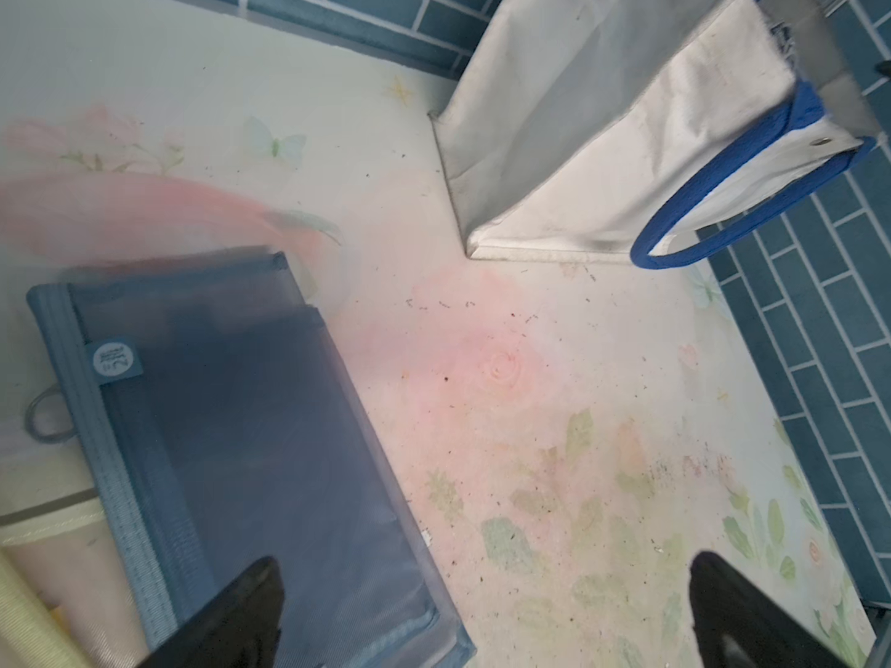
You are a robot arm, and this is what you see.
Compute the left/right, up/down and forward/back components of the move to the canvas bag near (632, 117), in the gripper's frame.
3.7 in to the right, then 3.1 in up, then 9.2 in forward
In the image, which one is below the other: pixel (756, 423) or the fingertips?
the fingertips
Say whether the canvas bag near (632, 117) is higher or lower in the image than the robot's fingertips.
higher
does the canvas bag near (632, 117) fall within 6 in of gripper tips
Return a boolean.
false
